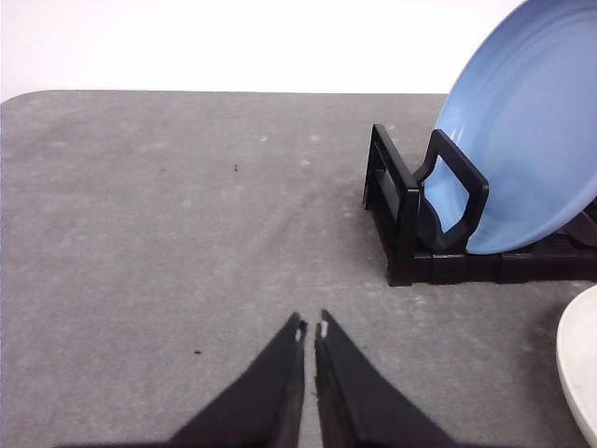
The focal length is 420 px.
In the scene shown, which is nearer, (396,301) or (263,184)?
(396,301)

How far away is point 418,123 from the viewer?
1.985 feet

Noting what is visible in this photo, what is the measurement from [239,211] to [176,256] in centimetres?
7.9

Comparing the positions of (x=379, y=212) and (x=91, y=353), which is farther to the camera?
(x=379, y=212)

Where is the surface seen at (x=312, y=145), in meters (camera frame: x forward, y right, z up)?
(0.530, 0.003, 0.098)

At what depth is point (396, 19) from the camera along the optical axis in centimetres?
65.2

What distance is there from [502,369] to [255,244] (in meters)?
0.198

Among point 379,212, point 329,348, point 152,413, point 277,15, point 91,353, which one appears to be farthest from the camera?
point 277,15

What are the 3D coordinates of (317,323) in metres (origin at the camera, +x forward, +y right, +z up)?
(0.116, 0.002, -0.027)

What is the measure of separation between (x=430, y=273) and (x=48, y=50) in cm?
66.5

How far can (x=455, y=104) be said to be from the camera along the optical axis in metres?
0.403

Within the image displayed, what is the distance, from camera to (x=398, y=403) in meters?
0.079

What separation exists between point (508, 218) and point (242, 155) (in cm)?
29.9

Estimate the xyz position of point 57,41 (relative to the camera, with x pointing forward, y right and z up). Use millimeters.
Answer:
(641, -382, 275)

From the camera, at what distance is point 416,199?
0.272 meters

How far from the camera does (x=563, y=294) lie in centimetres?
30.9

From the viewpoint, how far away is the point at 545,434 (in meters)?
0.217

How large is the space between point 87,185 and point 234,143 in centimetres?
17.4

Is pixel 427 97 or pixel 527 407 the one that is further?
pixel 427 97

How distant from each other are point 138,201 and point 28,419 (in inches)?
8.77

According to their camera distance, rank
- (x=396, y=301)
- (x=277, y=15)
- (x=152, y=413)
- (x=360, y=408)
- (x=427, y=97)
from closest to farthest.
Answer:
(x=360, y=408)
(x=152, y=413)
(x=396, y=301)
(x=277, y=15)
(x=427, y=97)

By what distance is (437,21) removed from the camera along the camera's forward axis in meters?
0.658

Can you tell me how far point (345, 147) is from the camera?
0.524 meters
